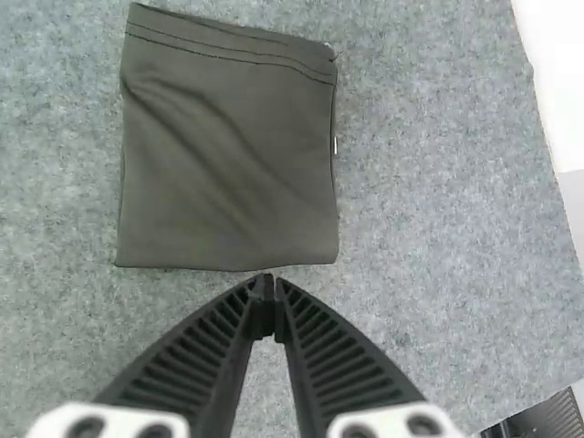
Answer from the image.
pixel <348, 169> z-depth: 33.6cm
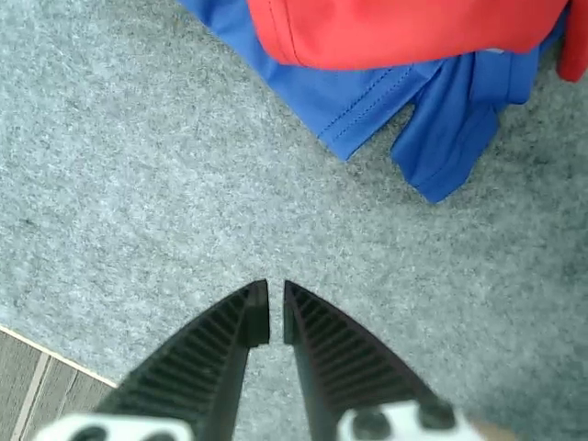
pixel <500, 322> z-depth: 24.1cm
